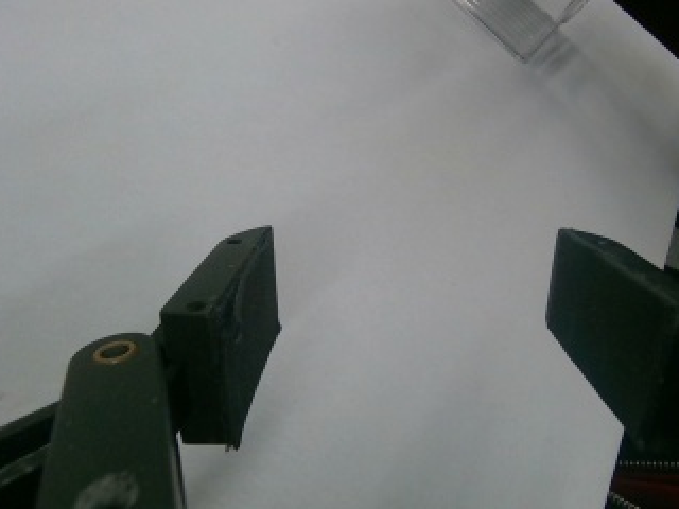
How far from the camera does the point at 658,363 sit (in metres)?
0.069

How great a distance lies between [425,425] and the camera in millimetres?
166

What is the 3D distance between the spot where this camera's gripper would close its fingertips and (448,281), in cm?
9.6

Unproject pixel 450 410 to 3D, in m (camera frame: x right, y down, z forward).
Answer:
(0.043, 0.060, 0.173)

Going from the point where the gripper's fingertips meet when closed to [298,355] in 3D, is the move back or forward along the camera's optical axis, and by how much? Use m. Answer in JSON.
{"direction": "forward", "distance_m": 0.050}

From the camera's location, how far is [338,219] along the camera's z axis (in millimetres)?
195

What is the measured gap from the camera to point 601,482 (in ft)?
0.601

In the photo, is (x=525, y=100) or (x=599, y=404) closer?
(x=599, y=404)

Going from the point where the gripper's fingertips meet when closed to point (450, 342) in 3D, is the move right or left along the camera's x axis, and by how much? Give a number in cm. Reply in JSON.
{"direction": "right", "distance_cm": 2.9}

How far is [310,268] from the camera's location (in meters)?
0.179

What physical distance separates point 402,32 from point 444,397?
0.218 m

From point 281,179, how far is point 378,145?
58 millimetres

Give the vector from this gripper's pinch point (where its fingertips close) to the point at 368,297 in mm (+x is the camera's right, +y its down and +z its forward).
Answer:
(-5, 11, 71)

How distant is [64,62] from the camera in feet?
0.597

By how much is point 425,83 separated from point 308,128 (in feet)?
0.301

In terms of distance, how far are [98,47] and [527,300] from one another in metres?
0.217

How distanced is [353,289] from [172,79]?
11.7cm

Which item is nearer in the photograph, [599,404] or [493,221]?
[599,404]

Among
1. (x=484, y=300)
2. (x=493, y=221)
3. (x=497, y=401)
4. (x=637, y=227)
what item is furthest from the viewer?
(x=637, y=227)

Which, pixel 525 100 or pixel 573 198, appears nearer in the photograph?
pixel 573 198

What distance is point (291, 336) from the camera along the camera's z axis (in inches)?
6.45

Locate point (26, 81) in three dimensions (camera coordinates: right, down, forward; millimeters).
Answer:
(-114, -63, 172)

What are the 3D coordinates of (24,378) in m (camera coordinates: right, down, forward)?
(-0.086, 0.034, 0.130)

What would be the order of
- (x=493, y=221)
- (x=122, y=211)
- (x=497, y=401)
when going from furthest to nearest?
(x=493, y=221)
(x=497, y=401)
(x=122, y=211)

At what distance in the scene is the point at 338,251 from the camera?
18.8cm

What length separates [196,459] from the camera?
13.5 centimetres

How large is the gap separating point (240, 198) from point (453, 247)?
9.8 cm
